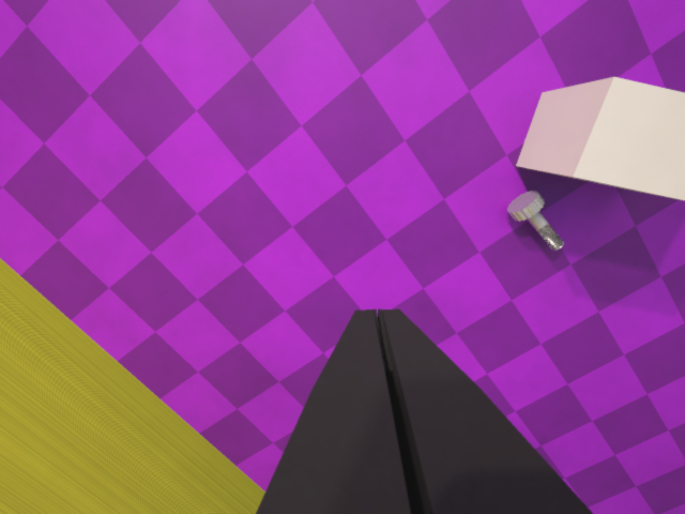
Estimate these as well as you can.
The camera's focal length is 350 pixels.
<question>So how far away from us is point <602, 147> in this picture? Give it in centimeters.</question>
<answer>15.1 cm.</answer>
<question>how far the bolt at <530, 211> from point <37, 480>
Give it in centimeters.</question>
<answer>50.9 cm.</answer>
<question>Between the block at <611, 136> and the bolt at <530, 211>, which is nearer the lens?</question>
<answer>The block.</answer>
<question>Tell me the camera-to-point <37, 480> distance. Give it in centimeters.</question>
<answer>35.1 cm.</answer>
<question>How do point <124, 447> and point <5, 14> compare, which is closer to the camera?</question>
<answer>Point <5, 14>.</answer>
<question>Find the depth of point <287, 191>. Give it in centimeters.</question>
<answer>21.7 cm.</answer>
